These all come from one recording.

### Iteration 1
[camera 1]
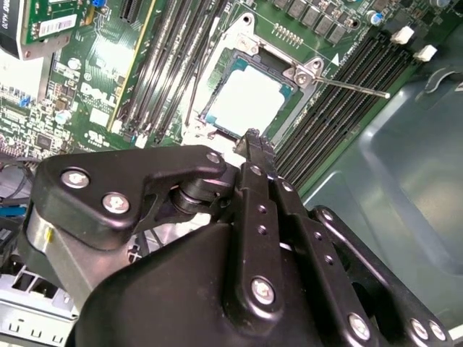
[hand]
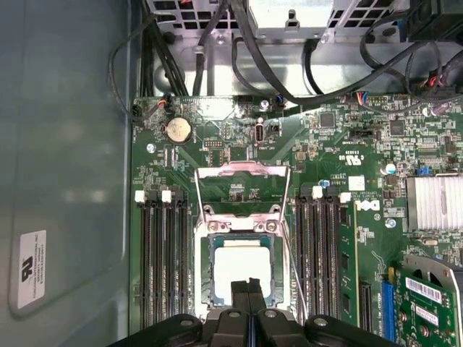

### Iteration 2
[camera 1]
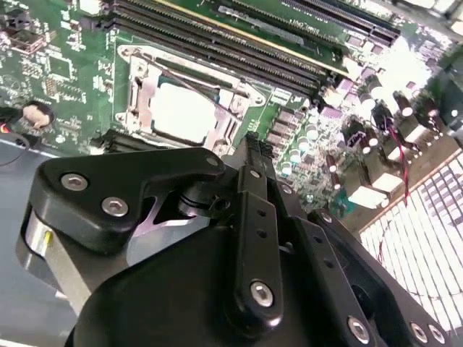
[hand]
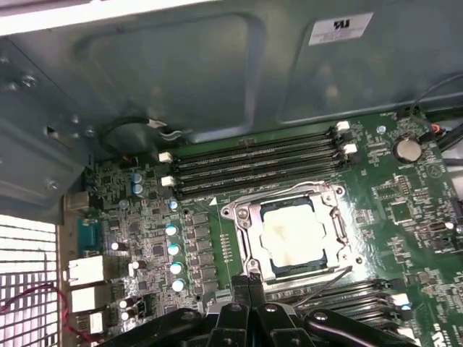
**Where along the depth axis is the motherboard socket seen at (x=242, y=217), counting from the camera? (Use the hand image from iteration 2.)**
roughly 22.6 cm

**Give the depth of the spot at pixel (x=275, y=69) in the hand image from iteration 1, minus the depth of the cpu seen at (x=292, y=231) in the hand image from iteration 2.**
3.6 cm

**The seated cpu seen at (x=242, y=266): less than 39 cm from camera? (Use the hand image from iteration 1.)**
yes

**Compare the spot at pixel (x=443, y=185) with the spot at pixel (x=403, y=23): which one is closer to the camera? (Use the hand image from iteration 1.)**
the spot at pixel (x=403, y=23)

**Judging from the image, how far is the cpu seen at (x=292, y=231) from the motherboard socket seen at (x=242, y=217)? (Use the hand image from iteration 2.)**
roughly 4.0 cm

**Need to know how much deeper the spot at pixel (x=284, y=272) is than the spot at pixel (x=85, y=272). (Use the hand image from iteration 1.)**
roughly 5.8 cm

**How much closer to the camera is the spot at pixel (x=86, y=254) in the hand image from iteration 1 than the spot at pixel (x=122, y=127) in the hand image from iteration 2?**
3.3 cm

